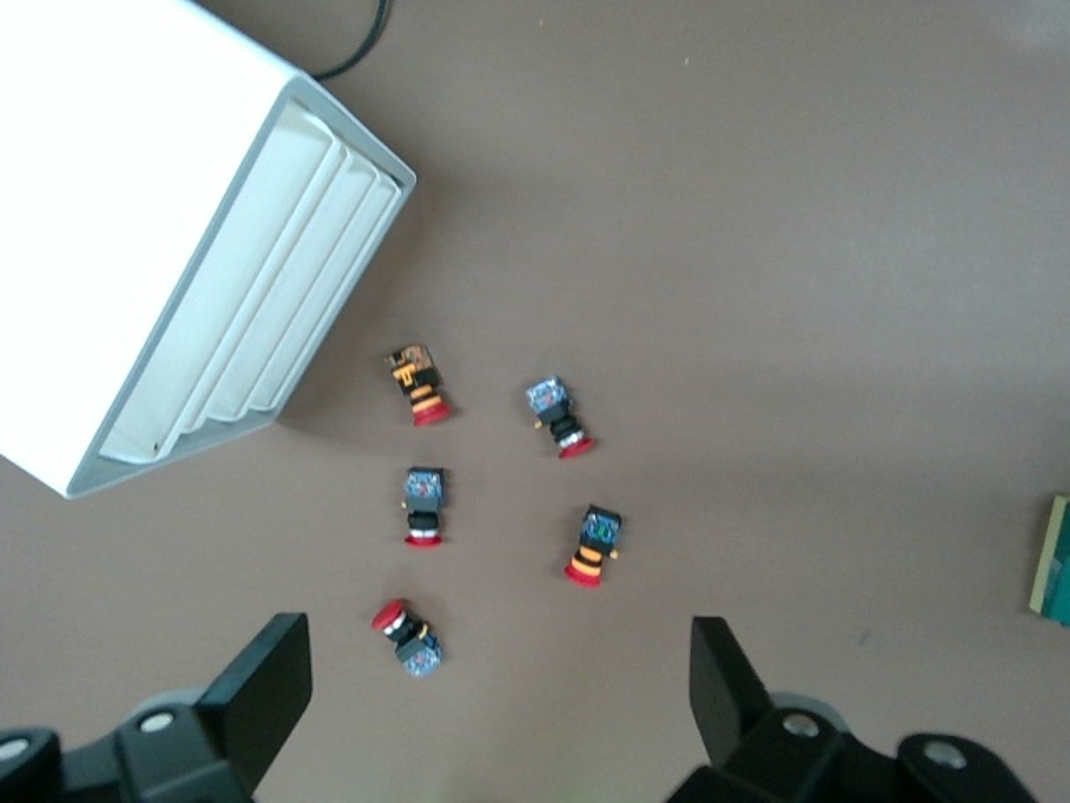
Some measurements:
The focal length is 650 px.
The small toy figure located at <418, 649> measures 4.0 cm across.
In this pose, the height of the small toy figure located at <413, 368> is 3.6 cm.
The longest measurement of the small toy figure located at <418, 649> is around 8.0 cm.
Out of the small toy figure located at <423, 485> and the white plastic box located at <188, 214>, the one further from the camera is the small toy figure.
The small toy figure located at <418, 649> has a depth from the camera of 66.6 cm.
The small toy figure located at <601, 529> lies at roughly 63.5 cm from the camera.
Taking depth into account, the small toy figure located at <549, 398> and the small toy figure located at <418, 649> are 29.4 cm apart.
